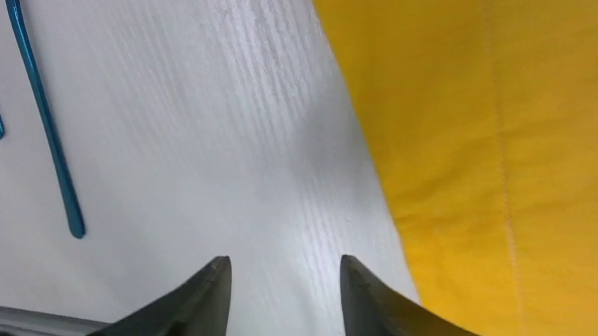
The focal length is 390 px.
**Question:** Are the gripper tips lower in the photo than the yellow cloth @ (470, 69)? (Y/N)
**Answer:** Y

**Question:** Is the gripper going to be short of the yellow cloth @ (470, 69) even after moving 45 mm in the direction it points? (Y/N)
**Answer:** N

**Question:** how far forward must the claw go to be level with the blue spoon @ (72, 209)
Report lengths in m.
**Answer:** 0.068 m

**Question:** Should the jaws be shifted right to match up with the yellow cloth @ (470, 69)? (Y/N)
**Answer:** Y

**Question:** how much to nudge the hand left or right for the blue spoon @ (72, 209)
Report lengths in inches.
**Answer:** 4.9 in to the left

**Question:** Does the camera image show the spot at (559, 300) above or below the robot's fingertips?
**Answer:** below

